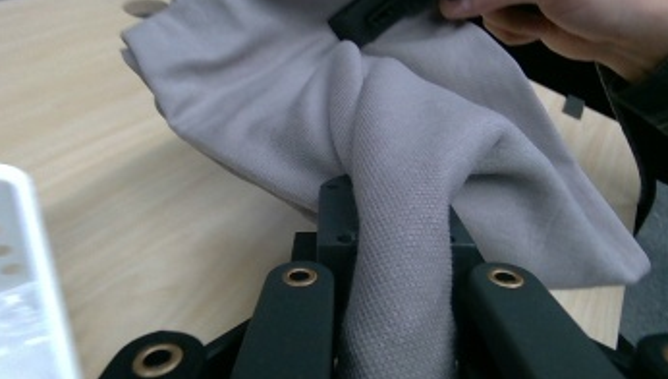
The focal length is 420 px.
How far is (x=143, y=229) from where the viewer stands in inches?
10.35

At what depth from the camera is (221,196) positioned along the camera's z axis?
0.29m

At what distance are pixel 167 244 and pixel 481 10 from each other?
0.743 ft

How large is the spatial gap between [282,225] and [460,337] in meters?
0.22

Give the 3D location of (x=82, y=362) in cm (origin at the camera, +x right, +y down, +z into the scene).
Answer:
(-12.3, 8.4, 20.6)

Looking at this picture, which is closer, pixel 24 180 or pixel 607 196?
pixel 24 180

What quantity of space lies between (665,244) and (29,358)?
5.389 feet

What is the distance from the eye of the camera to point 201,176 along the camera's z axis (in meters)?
0.30

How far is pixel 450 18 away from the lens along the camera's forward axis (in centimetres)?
22.7

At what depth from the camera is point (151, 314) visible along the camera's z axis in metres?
0.23

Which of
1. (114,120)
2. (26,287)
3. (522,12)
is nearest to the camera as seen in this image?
(26,287)

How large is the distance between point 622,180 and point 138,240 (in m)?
0.42

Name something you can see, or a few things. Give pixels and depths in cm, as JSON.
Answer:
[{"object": "fabric", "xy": [394, 240], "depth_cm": 7.9}]

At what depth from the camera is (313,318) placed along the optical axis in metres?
0.06

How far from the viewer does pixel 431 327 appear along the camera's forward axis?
0.232 feet

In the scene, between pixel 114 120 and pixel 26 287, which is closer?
pixel 26 287

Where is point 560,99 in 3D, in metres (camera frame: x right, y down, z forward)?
(0.267, -0.106, 0.484)

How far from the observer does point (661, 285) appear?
1.19 m
